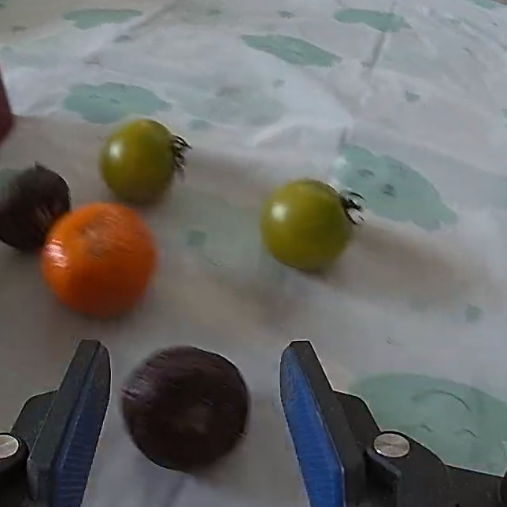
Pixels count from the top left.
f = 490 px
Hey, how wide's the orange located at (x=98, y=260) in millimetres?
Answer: Approximately 40 mm.
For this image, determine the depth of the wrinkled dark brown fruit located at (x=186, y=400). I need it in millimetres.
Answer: Approximately 132 mm.
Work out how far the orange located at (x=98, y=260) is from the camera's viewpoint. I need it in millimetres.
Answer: Approximately 164 mm.
